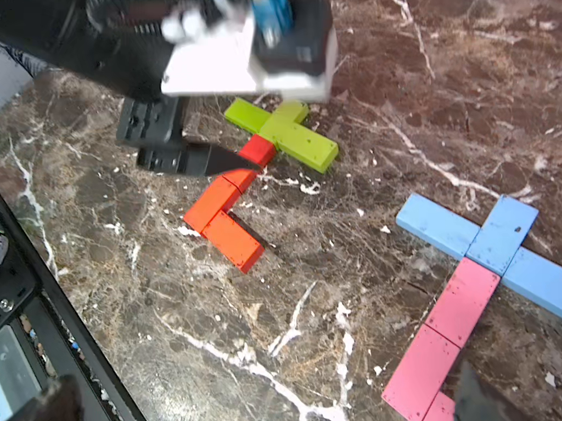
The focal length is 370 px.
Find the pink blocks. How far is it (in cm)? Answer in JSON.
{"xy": [462, 306], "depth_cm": 28.0}
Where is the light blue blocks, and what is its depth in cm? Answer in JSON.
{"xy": [501, 237], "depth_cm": 29.6}
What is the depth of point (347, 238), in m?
0.348
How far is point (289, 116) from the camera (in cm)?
42.0
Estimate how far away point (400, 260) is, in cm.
32.4
